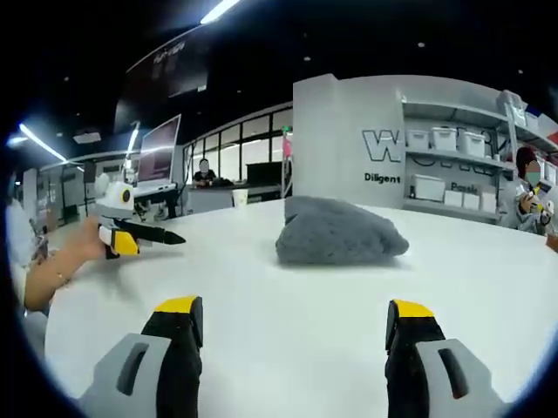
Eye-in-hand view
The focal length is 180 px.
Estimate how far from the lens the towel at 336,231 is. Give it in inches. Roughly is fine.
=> It's 11 inches away.
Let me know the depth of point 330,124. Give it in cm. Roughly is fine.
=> Maybe 246 centimetres.
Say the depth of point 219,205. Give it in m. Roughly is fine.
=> Point 219,205 sits about 2.32 metres away.
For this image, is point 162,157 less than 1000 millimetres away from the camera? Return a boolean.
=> true
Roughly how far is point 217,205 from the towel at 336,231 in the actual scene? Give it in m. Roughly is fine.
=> I get 2.32 metres.
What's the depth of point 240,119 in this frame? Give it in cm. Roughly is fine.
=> About 418 centimetres.
